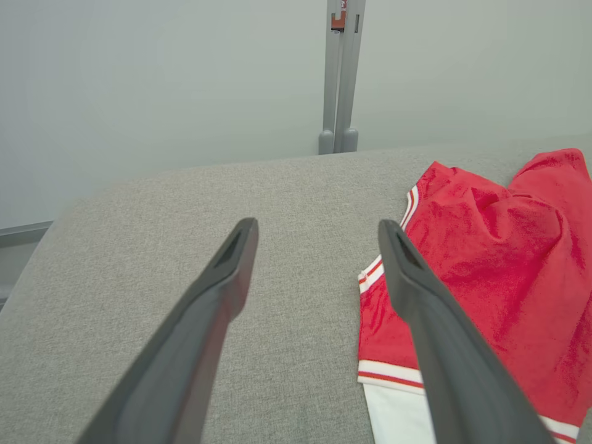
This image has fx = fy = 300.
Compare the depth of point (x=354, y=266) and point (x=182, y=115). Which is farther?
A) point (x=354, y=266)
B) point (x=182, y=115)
B
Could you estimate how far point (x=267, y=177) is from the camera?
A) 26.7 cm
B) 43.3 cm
B
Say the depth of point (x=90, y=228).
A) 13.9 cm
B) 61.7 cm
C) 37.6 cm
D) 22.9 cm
C
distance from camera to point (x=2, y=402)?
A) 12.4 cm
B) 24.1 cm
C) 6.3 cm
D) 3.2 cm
B
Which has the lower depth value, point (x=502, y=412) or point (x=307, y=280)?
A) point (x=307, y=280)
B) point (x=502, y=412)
B
